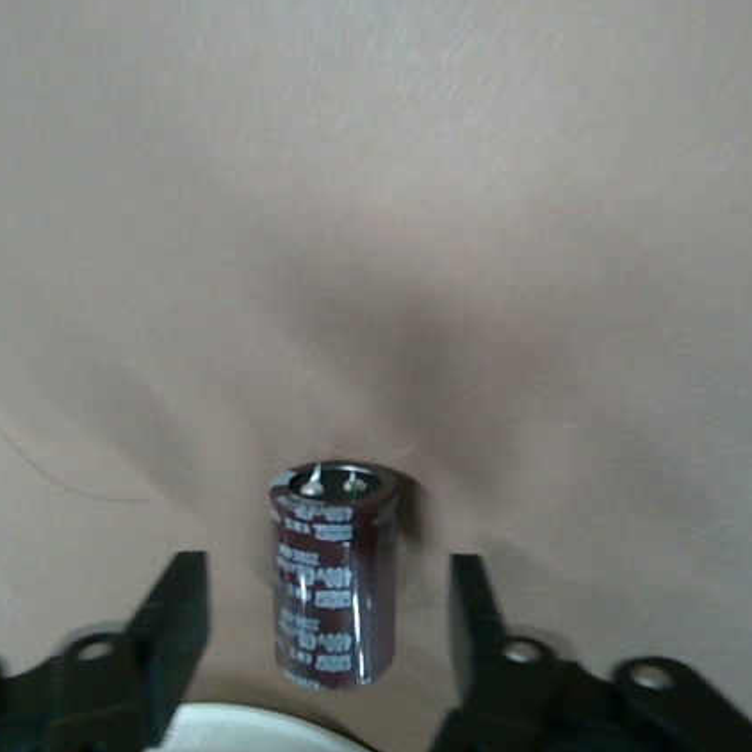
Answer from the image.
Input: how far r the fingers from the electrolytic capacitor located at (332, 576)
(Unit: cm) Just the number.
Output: 1.8
